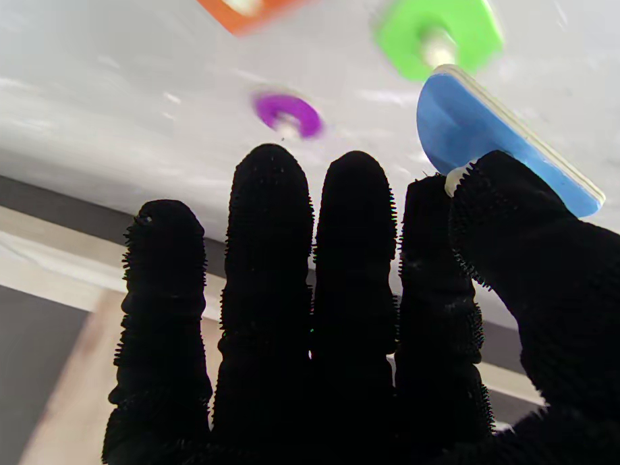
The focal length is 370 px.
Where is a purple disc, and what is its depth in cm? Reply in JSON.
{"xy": [272, 104], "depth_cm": 21.2}
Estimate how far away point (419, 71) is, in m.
0.164
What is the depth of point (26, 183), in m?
0.521
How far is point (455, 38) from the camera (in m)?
0.143
